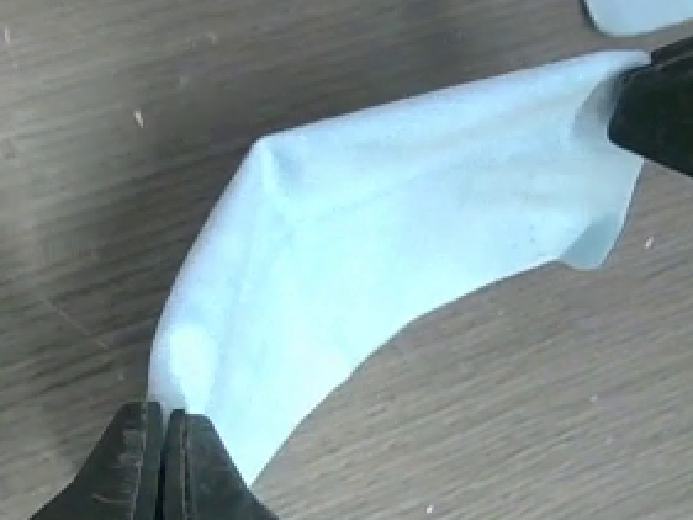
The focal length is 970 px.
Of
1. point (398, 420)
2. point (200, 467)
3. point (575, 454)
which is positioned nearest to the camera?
point (200, 467)

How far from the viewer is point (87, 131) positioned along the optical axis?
206 millimetres

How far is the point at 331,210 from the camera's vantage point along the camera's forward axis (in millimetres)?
174

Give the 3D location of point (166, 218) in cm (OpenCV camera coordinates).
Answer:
(-4.1, -0.9, 21.5)

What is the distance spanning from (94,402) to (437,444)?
91 mm

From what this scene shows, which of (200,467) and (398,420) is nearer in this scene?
(200,467)

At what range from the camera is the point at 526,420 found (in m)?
0.265

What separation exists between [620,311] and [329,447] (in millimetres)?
91

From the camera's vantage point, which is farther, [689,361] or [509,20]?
[689,361]

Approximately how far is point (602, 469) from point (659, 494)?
0.073ft

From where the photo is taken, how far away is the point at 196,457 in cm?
11.6

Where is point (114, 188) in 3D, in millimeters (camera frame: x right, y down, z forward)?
(-51, -16, 210)

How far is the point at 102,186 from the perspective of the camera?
0.208m

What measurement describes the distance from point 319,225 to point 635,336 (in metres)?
0.136

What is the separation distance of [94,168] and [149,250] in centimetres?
2.2

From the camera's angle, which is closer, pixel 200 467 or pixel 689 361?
pixel 200 467

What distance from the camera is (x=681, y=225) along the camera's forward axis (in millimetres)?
283

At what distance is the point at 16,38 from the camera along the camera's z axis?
0.197 meters

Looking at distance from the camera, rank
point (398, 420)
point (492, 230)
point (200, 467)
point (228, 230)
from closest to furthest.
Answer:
point (200, 467) → point (228, 230) → point (492, 230) → point (398, 420)

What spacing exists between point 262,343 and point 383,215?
1.26 inches

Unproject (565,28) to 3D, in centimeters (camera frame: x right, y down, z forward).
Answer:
(5.4, -5.8, 25.9)

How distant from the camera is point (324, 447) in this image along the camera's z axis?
23.9 centimetres

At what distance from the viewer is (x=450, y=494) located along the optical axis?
0.257 metres
